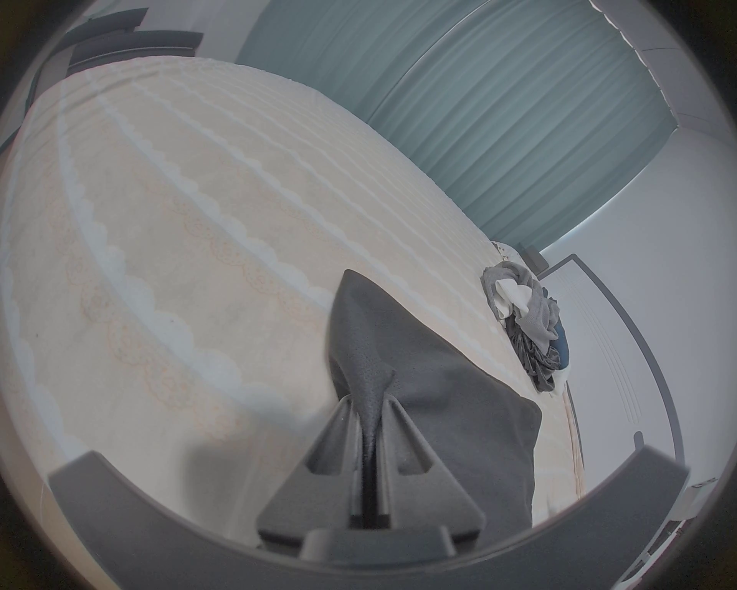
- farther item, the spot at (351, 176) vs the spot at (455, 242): spot at (455, 242)
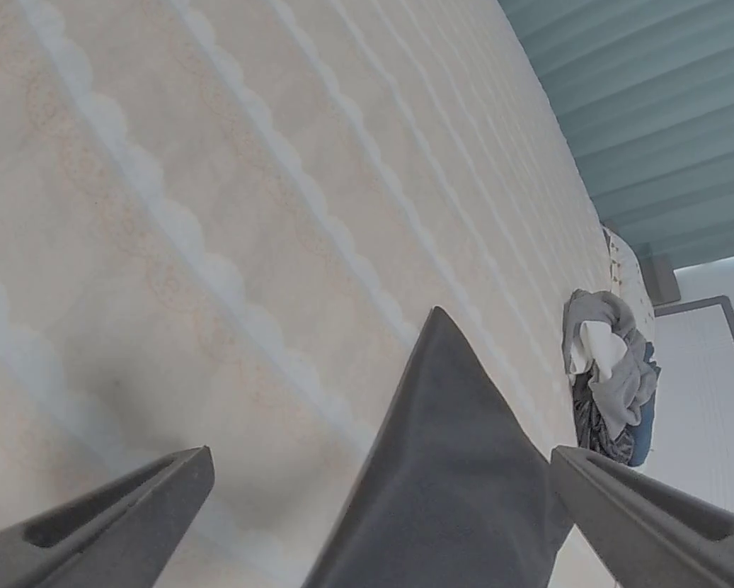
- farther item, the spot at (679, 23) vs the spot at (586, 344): spot at (679, 23)
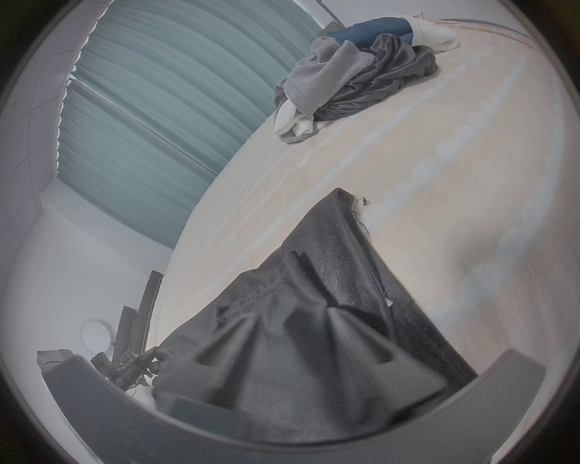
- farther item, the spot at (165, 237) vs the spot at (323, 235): spot at (165, 237)
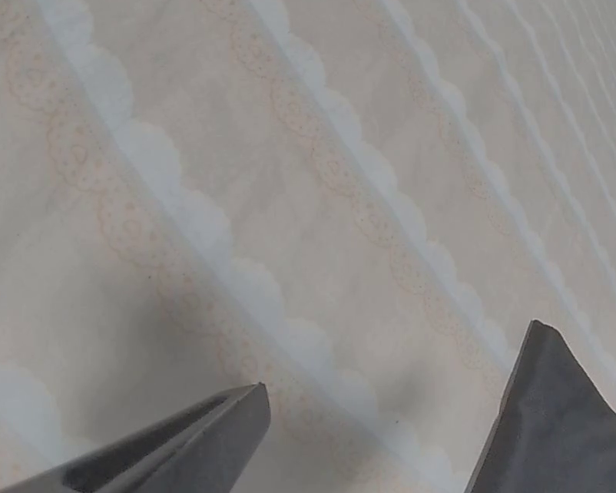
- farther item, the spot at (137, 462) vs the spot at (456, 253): spot at (456, 253)
